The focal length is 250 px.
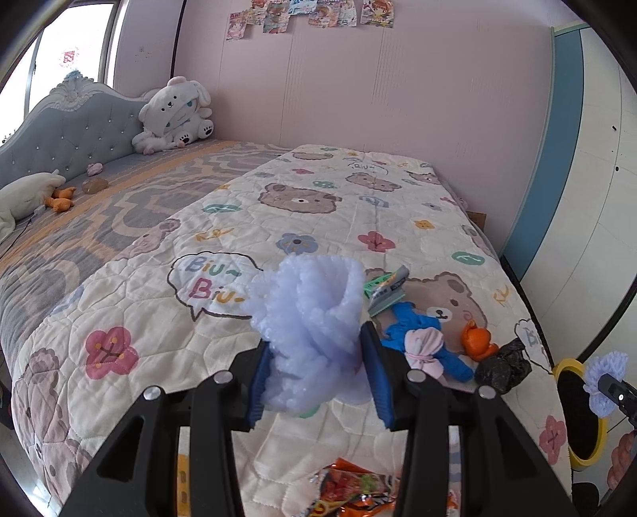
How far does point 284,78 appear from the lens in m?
1.30

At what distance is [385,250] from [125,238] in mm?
617

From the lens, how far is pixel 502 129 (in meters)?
1.05

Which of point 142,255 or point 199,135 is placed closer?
point 142,255

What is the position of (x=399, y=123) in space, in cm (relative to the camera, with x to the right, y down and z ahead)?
(51.6, -93.8, 129.4)

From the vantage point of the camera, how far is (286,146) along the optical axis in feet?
5.26

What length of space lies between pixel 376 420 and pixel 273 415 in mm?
105

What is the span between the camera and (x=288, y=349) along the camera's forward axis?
8.5 cm

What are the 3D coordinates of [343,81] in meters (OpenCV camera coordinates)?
(0.164, -1.222, 1.229)

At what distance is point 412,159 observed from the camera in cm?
137.4

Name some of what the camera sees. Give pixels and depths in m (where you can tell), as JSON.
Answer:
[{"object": "blue cloth", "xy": [414, 326]}, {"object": "grey-green wrapper", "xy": [386, 288], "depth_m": 0.324}, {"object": "black bag", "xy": [504, 366], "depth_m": 0.215}, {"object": "bear-print quilt", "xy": [199, 350], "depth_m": 0.254}, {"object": "grey headboard", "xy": [72, 135]}, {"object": "white plush dog", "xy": [175, 113], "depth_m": 1.295}]

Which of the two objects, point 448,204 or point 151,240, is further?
point 448,204

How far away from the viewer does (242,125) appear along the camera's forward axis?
1580 millimetres

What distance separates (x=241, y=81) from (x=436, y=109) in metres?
1.39

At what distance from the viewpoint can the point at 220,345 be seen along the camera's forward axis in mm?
267

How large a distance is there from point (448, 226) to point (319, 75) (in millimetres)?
1354

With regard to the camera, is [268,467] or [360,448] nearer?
[268,467]

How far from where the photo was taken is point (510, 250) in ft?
4.50
